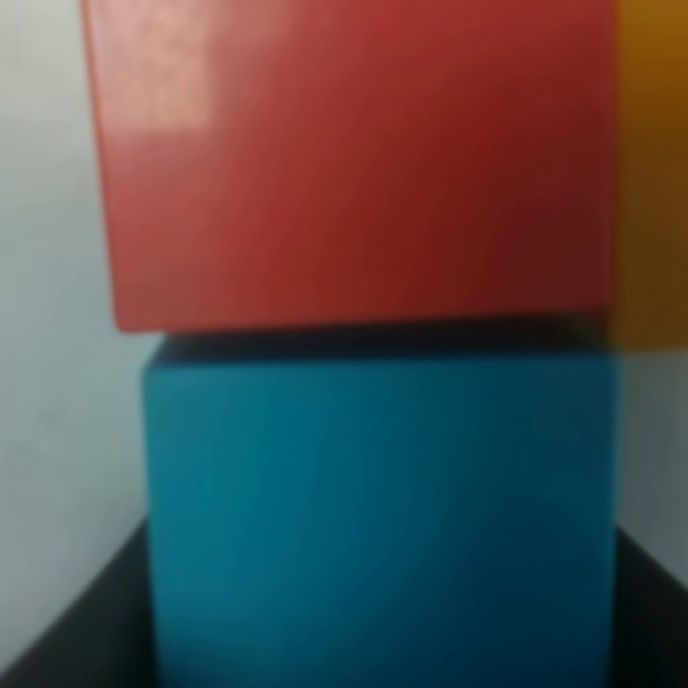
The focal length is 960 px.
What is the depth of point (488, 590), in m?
0.085
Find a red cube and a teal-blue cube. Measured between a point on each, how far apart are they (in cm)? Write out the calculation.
Red cube: at (358, 111), depth ≈ 7.6 cm
Teal-blue cube: at (372, 523), depth ≈ 8.3 cm
Gap in the image plane ≈ 3.4 cm
Depth gap = 8.3 − 7.6 = 0.7 cm
Total distance = √(gap in the image plane² + depth gap²) = √(3.4² + 0.7²) = 3.5 cm
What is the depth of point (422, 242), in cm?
7.8
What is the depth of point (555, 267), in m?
0.079
